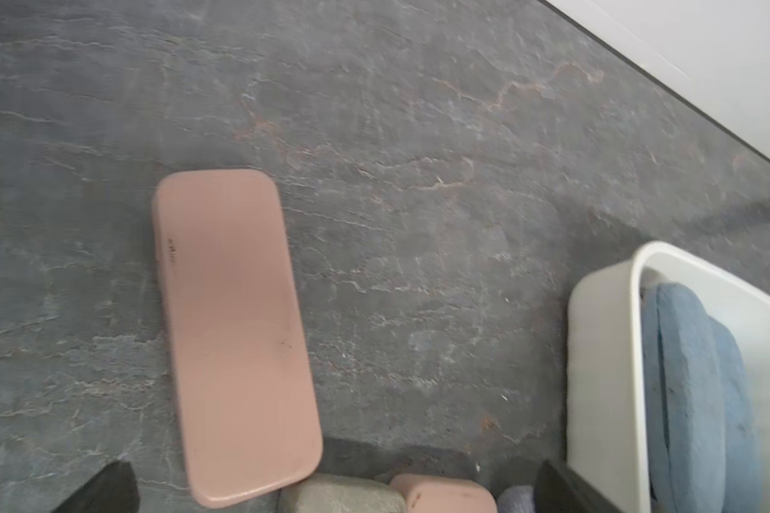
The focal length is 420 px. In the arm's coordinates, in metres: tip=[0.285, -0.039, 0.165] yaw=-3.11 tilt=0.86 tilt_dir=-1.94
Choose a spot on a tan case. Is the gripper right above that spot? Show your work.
Tan case: pixel (236, 335)
Going straight down, the gripper lands at: (231, 425)
Error right in the picture ≈ -0.001 m
Error up in the picture ≈ 0.041 m
Picture right, in the arm's axes = (cos(yaw), sin(yaw)) = (cos(-3.11), sin(-3.11)) = (-1.000, -0.032)
Picture up, in the arm's axes = (-sin(yaw), cos(yaw)) = (0.032, -1.000)
Move = error right * picture right + error up * picture up = -0.001 * (-1.000, -0.032) + 0.041 * (0.032, -1.000) = (0.002, -0.041) m
New position = tip + move = (0.285, -0.039) + (0.002, -0.041) = (0.287, -0.080) m
Distance to move = sqrt(0.002^2 + (-0.041)^2) = 0.041 m
Lined up (within 0.02 m)? 0.041 >= 0.02, so no
